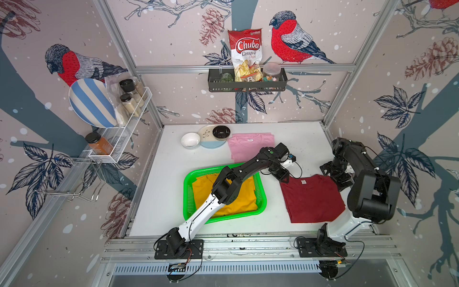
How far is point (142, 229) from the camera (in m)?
0.80
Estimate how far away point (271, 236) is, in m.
0.81
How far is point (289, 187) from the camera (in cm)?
91.5
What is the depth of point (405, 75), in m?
0.69
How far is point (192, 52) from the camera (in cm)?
91.5
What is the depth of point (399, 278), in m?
0.69
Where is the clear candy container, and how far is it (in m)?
(272, 71), 0.832 m
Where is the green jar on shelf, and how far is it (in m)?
(226, 76), 0.920 m
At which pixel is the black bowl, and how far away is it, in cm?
(221, 132), 114.4 cm
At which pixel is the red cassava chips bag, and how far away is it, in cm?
(246, 51), 80.9 cm
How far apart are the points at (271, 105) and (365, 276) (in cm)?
97.1
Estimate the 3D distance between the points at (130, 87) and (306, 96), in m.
1.02
